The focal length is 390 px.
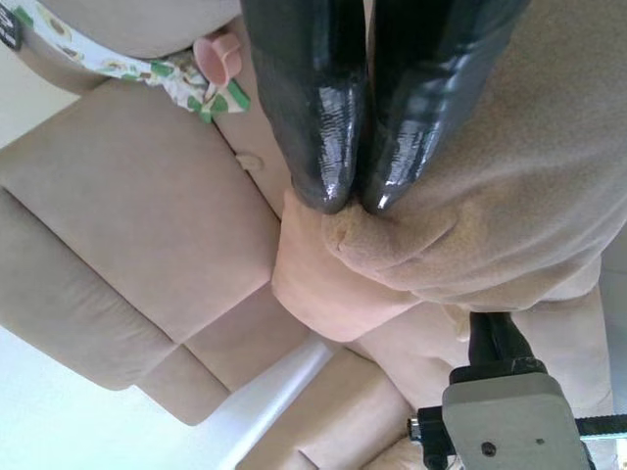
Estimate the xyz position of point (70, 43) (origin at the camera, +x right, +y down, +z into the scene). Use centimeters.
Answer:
(-37.3, -30.3, 59.1)

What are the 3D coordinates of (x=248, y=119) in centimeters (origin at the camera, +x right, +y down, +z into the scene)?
(-12.9, -23.3, 73.9)

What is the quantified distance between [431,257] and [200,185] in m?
0.833

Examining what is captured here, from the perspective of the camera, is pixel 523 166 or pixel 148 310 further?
pixel 148 310

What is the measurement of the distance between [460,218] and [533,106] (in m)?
0.032

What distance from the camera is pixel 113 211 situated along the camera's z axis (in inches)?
33.34

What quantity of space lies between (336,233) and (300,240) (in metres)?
0.605

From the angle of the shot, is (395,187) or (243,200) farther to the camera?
(243,200)

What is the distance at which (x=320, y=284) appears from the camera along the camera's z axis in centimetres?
72.7

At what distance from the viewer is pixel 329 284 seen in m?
0.706

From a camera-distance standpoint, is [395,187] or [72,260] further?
[72,260]

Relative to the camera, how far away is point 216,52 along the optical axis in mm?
584

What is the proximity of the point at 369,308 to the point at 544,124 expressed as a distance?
0.612 meters

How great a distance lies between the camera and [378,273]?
109 millimetres

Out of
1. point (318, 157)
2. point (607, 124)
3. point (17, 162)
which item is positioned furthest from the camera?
point (17, 162)

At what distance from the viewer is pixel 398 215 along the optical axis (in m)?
0.102

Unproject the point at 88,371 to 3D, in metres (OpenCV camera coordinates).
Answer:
(-0.549, 0.307, 0.942)

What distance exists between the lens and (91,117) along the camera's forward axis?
775 mm

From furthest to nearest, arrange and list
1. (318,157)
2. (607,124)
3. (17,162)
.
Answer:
1. (17,162)
2. (607,124)
3. (318,157)

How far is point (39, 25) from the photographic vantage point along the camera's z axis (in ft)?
1.882

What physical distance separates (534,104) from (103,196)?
2.946ft

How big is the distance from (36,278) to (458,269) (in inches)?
38.36

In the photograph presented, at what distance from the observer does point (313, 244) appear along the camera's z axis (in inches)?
26.81
